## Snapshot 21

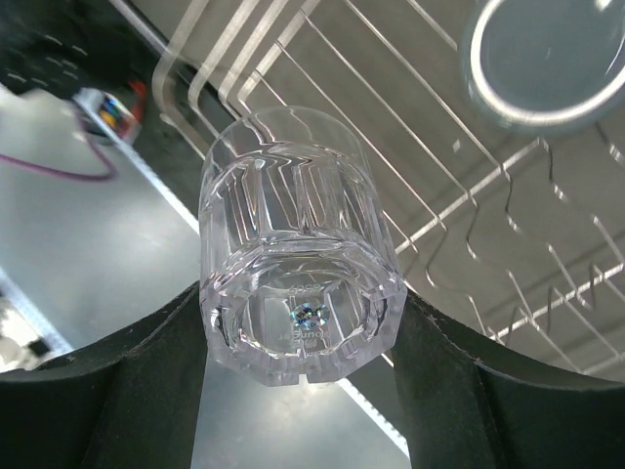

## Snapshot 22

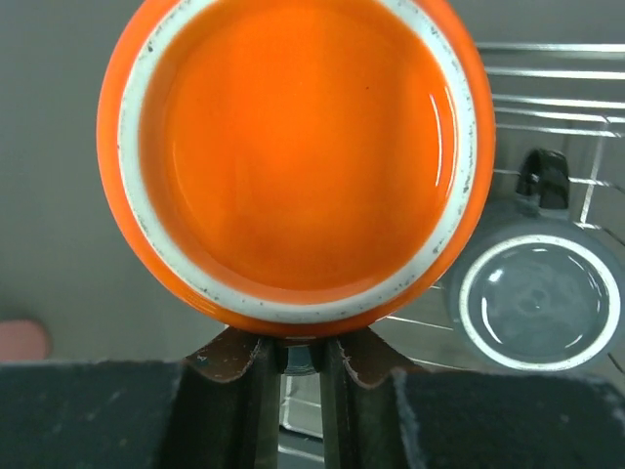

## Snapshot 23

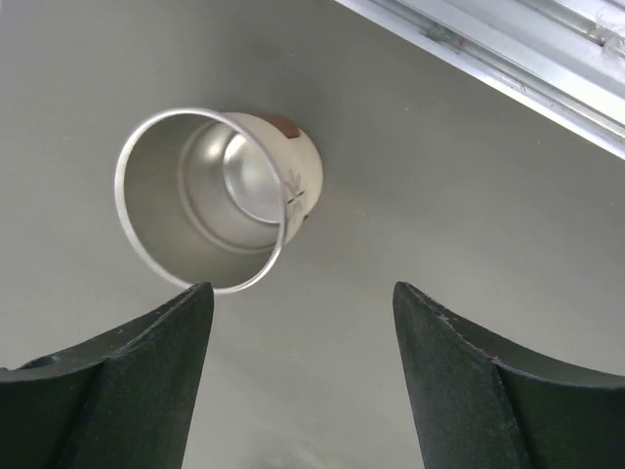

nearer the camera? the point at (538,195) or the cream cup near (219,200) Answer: The point at (538,195).
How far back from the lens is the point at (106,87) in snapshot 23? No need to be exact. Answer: 24cm.
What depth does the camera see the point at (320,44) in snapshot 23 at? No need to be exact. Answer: 20cm.
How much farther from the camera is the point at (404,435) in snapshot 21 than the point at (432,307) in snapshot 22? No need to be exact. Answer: 10cm.
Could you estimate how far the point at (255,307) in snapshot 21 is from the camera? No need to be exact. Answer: 12cm.
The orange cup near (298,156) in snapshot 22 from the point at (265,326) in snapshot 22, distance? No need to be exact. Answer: 4cm.
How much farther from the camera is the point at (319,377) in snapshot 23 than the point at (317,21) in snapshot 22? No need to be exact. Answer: 19cm.
